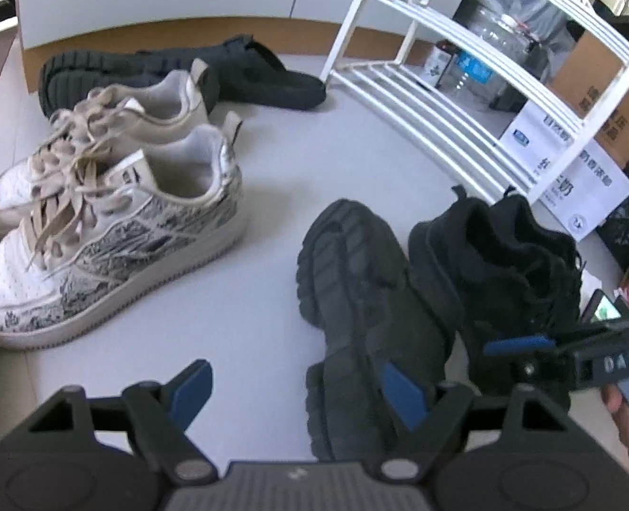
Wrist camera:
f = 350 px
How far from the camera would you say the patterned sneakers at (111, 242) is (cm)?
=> Approximately 21.2 cm.
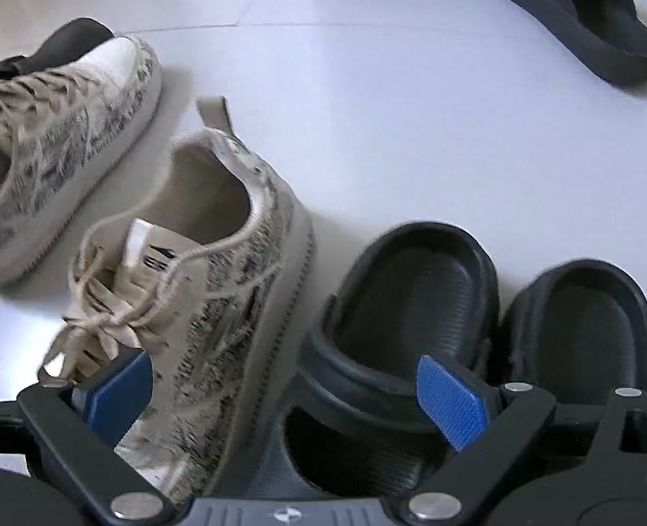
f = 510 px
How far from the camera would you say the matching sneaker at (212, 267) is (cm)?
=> Approximately 24.5 cm.
